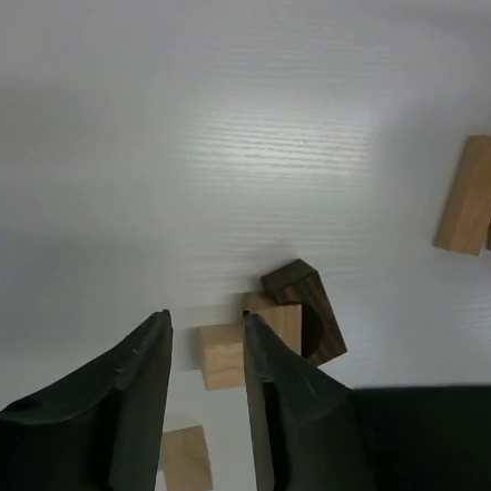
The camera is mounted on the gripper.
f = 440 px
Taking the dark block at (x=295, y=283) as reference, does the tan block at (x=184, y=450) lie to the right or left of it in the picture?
Left

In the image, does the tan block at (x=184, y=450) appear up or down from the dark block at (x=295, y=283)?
Down

